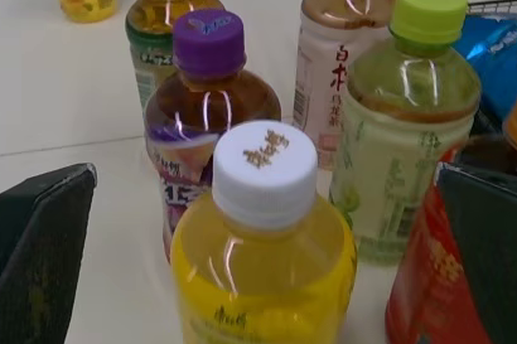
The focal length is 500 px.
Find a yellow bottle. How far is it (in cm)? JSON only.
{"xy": [261, 308], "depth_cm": 14.9}
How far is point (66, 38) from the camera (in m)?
0.516
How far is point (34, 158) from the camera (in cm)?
37.1
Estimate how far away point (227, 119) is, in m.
0.208
